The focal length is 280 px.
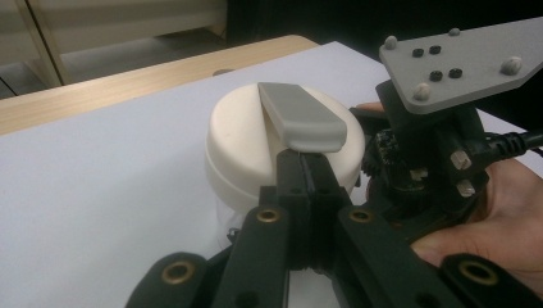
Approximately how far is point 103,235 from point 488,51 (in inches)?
9.95

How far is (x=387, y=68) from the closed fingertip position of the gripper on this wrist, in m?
0.062

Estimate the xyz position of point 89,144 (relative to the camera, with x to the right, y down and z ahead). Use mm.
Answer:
(-176, -10, 267)

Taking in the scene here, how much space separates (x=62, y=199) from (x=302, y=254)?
0.228m

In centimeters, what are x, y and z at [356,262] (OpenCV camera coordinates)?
(1.9, 2.4, 6.1)

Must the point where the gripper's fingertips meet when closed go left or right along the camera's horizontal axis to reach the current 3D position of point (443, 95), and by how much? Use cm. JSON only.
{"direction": "right", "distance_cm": 5.1}

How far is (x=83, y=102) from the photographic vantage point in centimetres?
34.3

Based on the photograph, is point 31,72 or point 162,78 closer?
point 162,78

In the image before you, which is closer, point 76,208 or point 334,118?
point 334,118

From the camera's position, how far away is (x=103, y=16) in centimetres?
121.9

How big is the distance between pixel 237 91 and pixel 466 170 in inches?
4.26

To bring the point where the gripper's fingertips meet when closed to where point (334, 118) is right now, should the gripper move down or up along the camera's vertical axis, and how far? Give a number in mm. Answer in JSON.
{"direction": "up", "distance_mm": 21}

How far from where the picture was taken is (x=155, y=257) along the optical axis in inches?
7.80

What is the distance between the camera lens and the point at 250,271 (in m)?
0.054

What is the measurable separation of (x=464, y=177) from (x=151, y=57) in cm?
190.2

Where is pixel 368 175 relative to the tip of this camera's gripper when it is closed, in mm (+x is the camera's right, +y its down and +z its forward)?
(48, 5, 52)

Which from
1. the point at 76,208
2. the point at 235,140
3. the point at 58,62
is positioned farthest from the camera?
the point at 58,62

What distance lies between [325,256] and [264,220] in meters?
0.025

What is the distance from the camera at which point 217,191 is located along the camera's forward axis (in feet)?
0.378

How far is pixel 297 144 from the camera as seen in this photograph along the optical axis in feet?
0.321

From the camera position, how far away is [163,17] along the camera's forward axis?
1401 mm

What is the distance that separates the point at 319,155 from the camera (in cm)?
9.7

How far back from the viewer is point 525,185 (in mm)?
137

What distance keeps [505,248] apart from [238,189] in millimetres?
97

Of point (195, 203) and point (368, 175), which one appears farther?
point (195, 203)

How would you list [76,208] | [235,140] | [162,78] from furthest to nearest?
[162,78] > [76,208] > [235,140]

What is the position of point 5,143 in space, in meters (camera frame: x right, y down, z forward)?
(-0.244, -0.010, 0.254)
